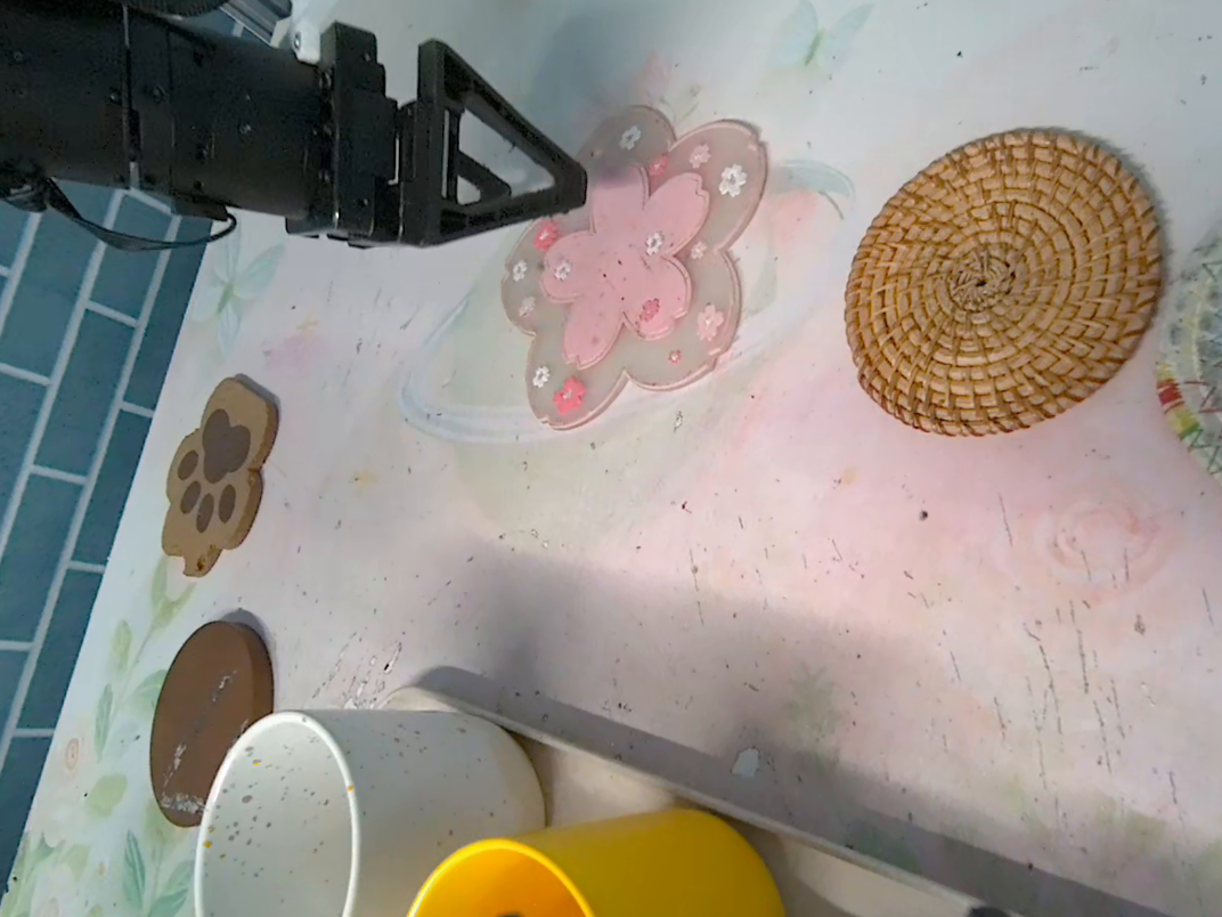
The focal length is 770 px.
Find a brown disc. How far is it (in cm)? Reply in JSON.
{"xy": [212, 698], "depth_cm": 45.4}
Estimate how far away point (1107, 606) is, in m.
0.237
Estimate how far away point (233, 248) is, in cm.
59.0
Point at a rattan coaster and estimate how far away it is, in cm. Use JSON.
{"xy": [1003, 281], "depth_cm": 27.4}
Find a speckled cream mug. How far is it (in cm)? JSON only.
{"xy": [274, 869], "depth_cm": 29.2}
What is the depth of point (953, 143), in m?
0.299
